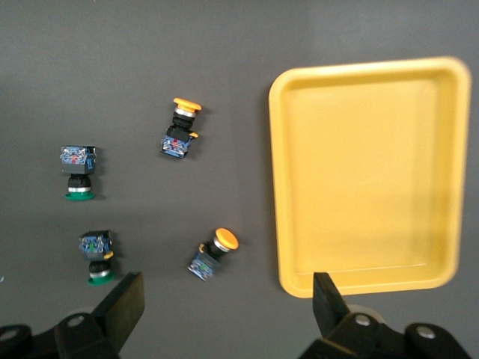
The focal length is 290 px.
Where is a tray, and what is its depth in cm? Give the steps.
Position in the image: (366, 173)
Edges: (368, 63), (381, 292)
Span in pixels = √((381 - 368)² + (292 - 63)²) = 229 px
True span ≈ 33.5 cm
Depth = focal length × true span / span in pixels = 290 × 33.5 / 229 = 42.4 cm
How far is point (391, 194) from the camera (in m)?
0.437
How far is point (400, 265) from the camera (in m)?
0.461
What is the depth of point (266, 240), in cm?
45.6
